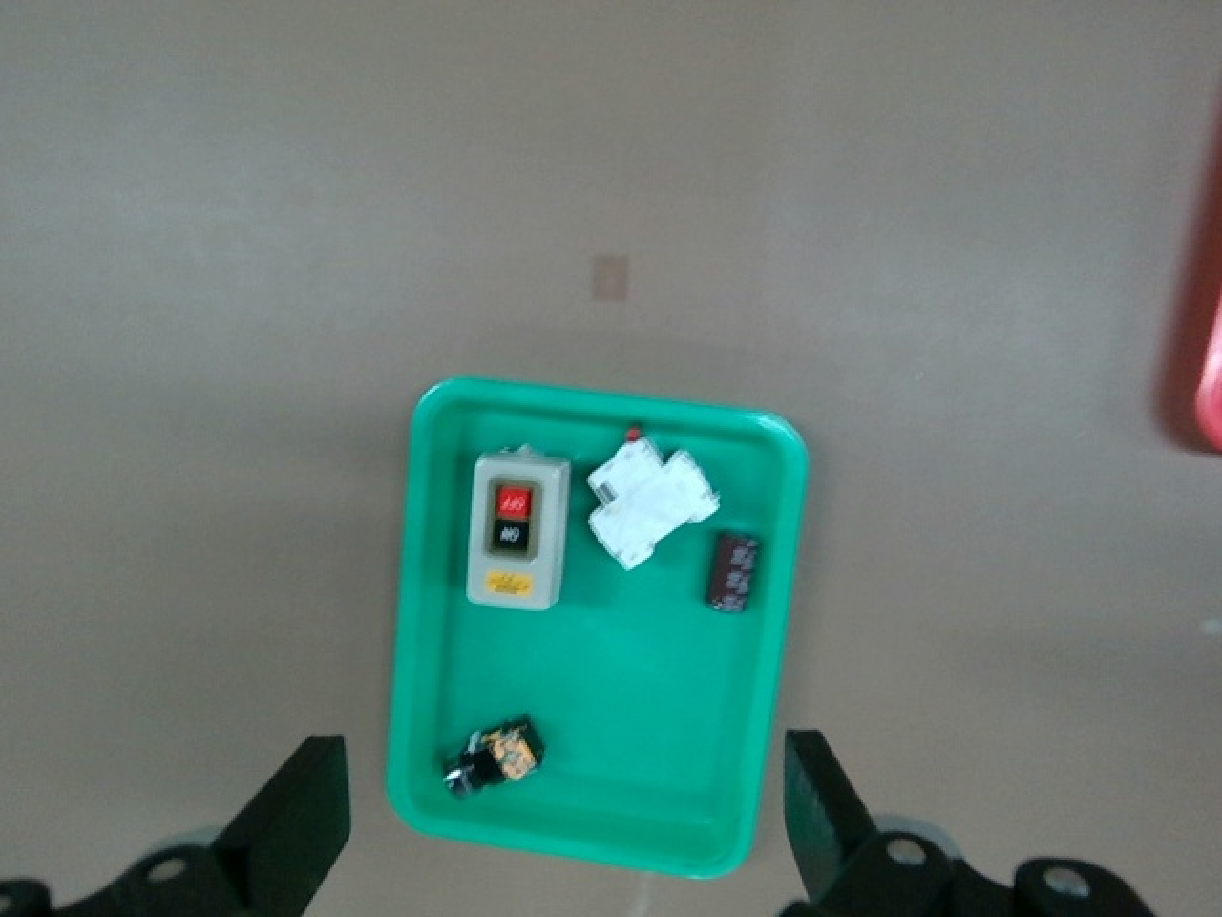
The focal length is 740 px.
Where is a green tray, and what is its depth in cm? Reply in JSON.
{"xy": [646, 688], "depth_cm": 53.3}
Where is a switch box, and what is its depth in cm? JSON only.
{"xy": [520, 488], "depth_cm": 47.0}
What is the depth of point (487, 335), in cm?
51.2
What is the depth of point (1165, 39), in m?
0.45
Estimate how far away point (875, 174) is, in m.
0.47
